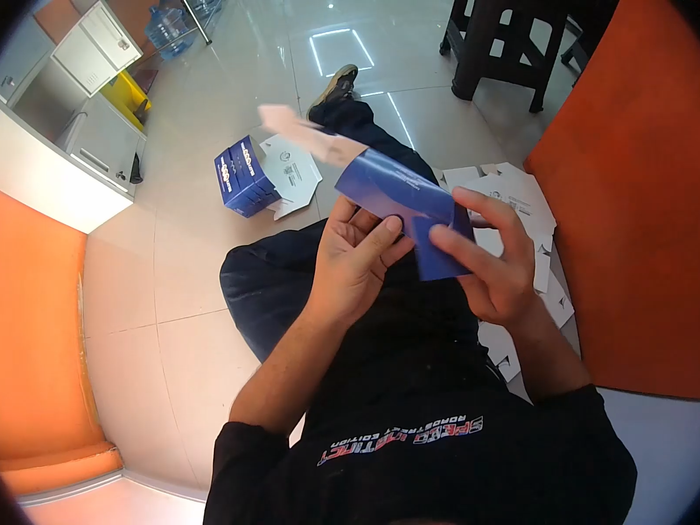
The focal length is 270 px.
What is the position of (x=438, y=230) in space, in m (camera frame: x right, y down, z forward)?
(0.065, -0.023, 0.189)

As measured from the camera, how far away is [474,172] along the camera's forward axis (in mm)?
676

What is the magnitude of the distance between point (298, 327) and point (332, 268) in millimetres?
70

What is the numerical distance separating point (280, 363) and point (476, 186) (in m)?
0.666

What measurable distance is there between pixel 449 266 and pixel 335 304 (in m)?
0.104

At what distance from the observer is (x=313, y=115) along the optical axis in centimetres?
67.6

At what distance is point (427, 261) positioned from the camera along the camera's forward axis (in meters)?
0.190

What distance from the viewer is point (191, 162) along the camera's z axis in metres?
0.856

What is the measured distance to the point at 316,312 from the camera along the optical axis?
24.5 centimetres

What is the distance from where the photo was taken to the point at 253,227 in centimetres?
70.9

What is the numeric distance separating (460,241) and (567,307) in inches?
25.17

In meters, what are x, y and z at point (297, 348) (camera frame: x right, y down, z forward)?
(-0.052, 0.086, 0.255)

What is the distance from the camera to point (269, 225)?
0.703m

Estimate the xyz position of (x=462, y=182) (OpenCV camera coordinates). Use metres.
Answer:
(0.310, -0.223, 0.672)

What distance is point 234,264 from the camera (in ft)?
1.799

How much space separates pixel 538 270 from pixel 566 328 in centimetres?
20.3

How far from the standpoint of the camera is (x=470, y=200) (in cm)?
18.4
